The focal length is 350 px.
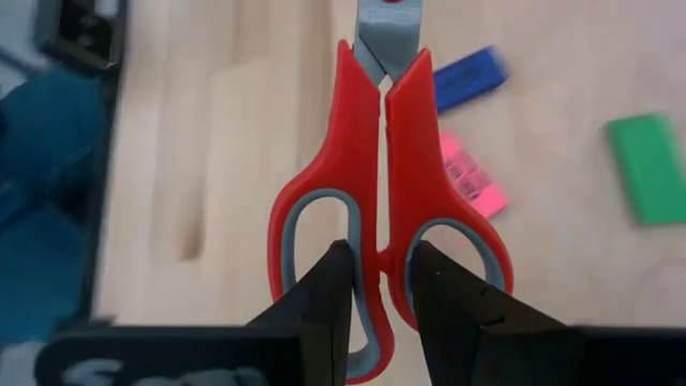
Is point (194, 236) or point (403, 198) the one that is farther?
point (194, 236)

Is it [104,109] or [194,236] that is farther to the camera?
[104,109]

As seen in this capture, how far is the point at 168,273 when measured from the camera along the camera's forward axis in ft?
0.746

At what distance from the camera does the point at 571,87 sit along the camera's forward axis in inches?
6.53

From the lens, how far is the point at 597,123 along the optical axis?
0.522 ft

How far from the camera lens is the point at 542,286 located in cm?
15.4

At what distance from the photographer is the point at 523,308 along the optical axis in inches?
2.53

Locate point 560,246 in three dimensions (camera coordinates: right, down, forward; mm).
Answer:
(97, 24, 155)

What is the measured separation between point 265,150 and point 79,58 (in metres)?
0.163

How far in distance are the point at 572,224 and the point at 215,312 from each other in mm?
197

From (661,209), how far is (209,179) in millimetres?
238

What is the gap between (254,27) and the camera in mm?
243

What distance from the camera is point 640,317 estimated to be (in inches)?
5.53

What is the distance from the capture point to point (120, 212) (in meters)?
0.253

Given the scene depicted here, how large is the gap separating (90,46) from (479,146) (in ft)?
0.930

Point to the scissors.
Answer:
(388, 193)

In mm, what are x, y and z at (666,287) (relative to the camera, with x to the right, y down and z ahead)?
(131, 38, 140)

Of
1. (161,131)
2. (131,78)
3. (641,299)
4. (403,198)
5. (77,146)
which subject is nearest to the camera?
(403,198)
